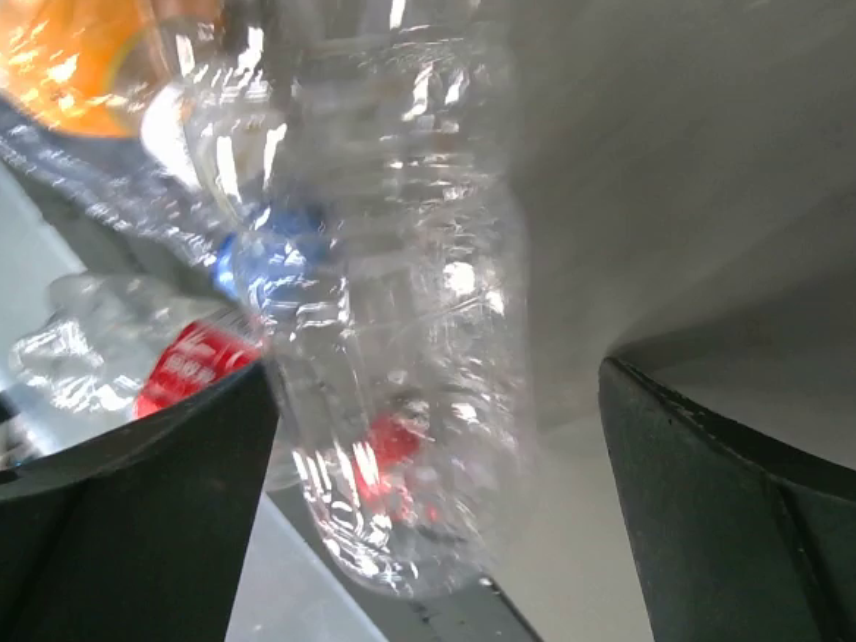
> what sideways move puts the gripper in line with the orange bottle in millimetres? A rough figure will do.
Left by 76 millimeters
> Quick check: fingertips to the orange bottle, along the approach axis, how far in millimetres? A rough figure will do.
47 millimeters
